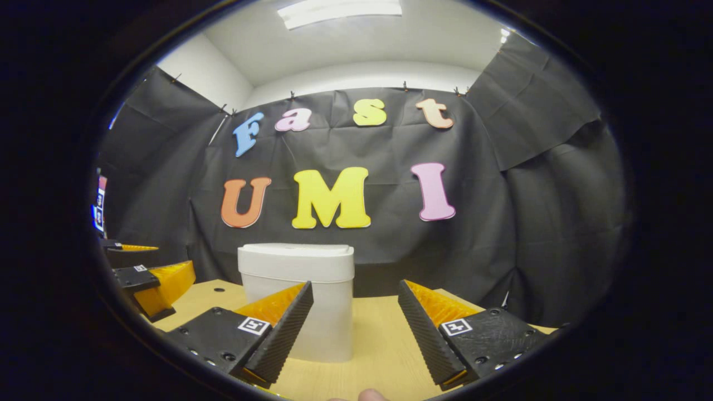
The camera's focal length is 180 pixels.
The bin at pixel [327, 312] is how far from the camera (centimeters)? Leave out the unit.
22.4

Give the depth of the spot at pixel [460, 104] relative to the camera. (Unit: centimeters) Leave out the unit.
76.0

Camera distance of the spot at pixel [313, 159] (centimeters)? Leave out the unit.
82.5

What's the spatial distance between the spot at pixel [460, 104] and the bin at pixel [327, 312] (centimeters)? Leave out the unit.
122.3

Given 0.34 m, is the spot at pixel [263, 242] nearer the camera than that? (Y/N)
N

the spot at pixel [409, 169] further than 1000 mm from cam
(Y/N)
N

